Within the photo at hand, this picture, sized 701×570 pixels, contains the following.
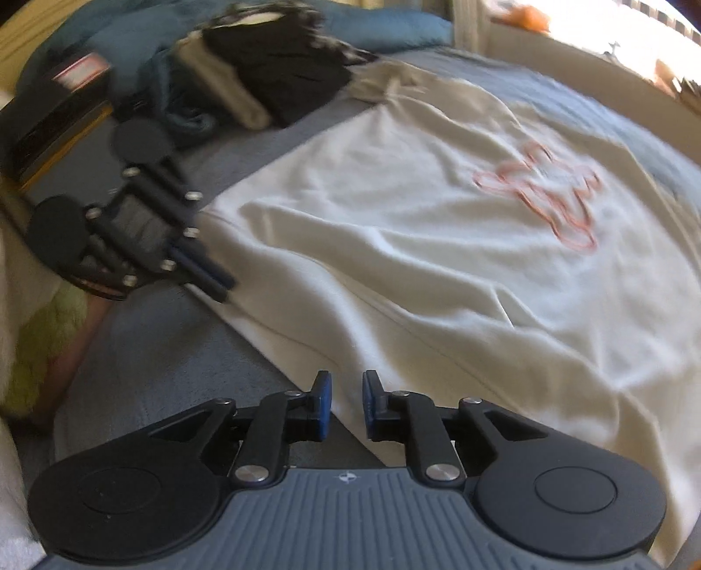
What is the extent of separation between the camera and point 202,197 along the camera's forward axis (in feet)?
1.08

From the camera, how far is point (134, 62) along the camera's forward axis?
0.33 m

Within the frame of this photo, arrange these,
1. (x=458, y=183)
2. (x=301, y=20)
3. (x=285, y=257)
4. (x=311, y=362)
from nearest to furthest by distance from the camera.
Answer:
(x=311, y=362), (x=285, y=257), (x=458, y=183), (x=301, y=20)

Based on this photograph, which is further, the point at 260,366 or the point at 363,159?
the point at 363,159

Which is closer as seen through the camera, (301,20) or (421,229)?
(421,229)

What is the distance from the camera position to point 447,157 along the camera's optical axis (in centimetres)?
33.1

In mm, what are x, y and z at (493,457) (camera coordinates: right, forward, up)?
(32, 61, -35)

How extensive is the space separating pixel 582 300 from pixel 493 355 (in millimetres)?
99

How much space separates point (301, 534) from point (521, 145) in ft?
1.48

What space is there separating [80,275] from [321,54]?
0.67 meters

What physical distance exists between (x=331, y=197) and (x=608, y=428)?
0.29 m

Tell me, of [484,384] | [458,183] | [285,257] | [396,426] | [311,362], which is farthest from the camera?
[458,183]

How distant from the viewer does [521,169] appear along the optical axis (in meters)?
0.30

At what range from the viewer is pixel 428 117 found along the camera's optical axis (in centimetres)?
38.0

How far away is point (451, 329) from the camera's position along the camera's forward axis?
7.25 inches

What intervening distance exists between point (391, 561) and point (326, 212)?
275 mm

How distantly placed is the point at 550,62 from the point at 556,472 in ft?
6.19

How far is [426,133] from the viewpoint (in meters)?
0.37

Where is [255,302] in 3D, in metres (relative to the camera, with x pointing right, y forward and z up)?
(-0.068, 0.233, -0.002)

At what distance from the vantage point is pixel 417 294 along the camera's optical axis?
0.20m

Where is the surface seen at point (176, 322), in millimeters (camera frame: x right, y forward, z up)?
(-138, 236, -18)

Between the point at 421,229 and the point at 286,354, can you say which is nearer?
the point at 286,354

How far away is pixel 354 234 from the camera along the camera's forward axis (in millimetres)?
234
